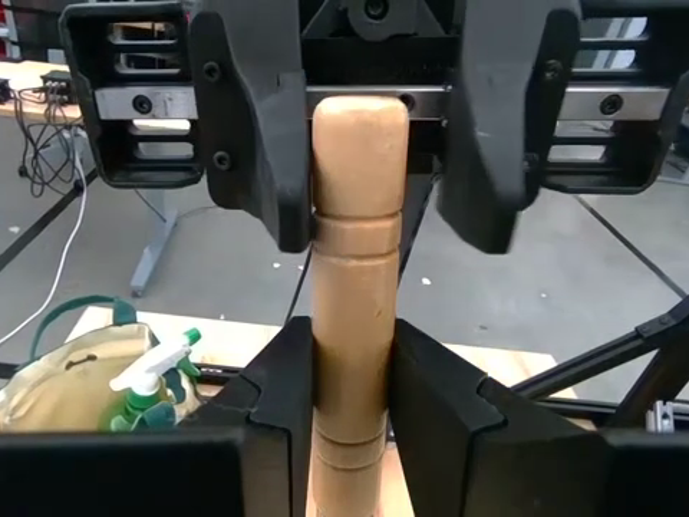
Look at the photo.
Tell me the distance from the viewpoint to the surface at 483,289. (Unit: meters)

2.54 m

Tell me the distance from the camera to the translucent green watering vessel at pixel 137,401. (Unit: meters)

0.42 m

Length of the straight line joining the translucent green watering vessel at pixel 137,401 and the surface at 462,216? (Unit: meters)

0.41 m

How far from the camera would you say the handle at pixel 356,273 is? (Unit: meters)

0.09 m

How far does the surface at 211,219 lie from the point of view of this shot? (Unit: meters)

2.72 m

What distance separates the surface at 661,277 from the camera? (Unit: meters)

2.99 m

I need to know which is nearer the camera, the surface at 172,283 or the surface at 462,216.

the surface at 462,216

